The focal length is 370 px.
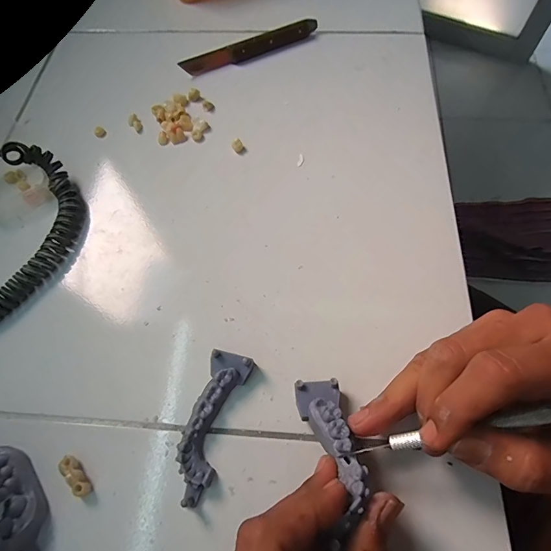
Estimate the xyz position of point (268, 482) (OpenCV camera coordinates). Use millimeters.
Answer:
(-4, 123, 222)

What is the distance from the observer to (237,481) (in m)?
0.223

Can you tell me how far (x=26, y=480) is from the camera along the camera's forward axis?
0.221 meters

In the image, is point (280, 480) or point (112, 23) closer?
point (280, 480)

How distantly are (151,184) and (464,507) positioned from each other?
31.8 centimetres

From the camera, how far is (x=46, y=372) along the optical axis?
257mm

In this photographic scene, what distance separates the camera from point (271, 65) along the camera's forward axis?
1.229ft

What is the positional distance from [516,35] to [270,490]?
1799mm

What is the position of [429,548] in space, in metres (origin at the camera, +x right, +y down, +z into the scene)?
(0.085, 0.151, 0.207)

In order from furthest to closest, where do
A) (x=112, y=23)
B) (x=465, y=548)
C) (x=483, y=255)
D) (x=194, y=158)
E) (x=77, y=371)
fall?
(x=483, y=255) > (x=112, y=23) > (x=194, y=158) > (x=77, y=371) > (x=465, y=548)

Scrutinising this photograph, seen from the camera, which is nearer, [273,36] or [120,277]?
[120,277]

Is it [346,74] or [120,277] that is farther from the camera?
[346,74]

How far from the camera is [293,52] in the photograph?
1.256 feet

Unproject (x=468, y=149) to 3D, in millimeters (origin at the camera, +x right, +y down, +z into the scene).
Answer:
(835, -546, 1613)

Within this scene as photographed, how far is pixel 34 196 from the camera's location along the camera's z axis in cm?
31.4

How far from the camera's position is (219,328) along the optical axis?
0.264 metres

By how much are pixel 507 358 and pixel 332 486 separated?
9.9cm

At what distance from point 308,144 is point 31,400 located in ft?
0.954

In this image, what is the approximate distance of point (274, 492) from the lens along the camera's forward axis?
0.717ft

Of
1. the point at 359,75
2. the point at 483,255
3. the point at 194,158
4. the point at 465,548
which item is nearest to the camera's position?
the point at 465,548

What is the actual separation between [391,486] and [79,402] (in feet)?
0.667

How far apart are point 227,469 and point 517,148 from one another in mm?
1757

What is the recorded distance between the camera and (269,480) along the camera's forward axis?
0.730ft
